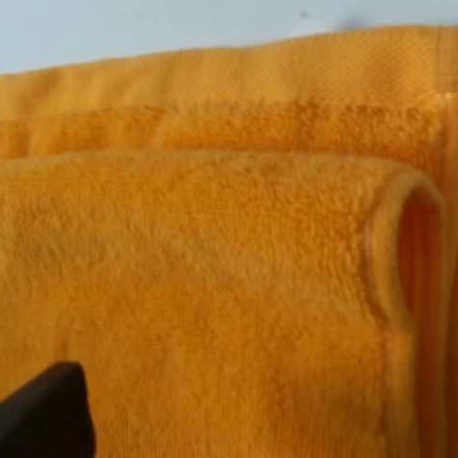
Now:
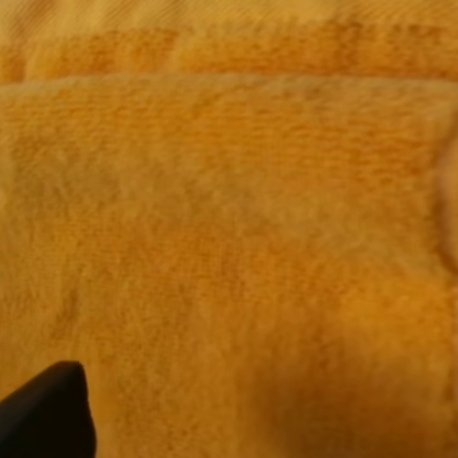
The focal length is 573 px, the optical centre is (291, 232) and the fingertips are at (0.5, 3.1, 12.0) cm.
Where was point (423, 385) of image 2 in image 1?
[361, 417]
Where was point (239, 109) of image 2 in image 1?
[206, 183]
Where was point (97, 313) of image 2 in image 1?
[85, 362]
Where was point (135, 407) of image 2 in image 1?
[117, 446]
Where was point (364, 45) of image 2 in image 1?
[320, 123]
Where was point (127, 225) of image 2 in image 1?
[113, 282]
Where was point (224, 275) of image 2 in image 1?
[197, 324]
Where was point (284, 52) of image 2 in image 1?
[253, 129]
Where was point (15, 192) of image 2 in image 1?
[15, 254]
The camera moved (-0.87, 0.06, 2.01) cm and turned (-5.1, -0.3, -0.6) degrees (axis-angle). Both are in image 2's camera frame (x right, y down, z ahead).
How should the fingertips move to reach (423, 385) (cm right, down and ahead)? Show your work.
In image 1: (361, 417)
Lens distortion: small
With the camera's turn undone = (361, 417) rotated by (5.1, 0.3, 0.6) degrees = (361, 363)
Shift in x = 361 - 423 = -62 px
Pixels from centre = 361 - 291 = 70 px
Depth = (focal length * move right - pixels from centre * move ahead) / shift = (573 * (-0.87) - 70 * 2.01) / (-62) = (-498.51 - 140.7) / (-62) = -639.21 / (-62) = 10.3 cm
Right of the camera = (x - centre x) * depth / focal length = (423 - 291) * 10.3 / 573 = 2.4 cm
Down from the camera = (y - centre y) * depth / focal length = (385 - 232) * 10.3 / 573 = 2.8 cm
Offset = (right, down, depth) - fingertips = (2.4, 2.8, 10.3) - (0.5, 3.1, 12.0) = (1.9, -0.3, -1.7) cm
Between the fingers? yes
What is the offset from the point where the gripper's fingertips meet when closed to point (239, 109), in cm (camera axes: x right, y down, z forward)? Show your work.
In image 1: (206, 183)
Lens distortion: small
With the camera's turn undone = (206, 183) rotated by (5.1, 0.3, 0.6) degrees = (209, 130)
Shift in x = 209 - 239 = -30 px
Pixels from centre = 209 - 291 = -82 px
Depth = (focal length * move right - pixels from centre * move ahead) / shift = (573 * (-0.87) - (-82) * 2.01) / (-30) = (-498.51 - (-164.82)) / (-30) = -333.69 / (-30) = 11.1 cm
Right of the camera = (x - centre x) * depth / focal length = (239 - 291) * 11.1 / 573 = -1.0 cm
Down from the camera = (y - centre y) * depth / focal length = (109 - 232) * 11.1 / 573 = -2.4 cm
Offset = (right, down, depth) - fingertips = (-1.0, -2.4, 11.1) - (0.5, 3.1, 12.0) = (-1.5, -5.5, -0.9) cm
Between the fingers? no
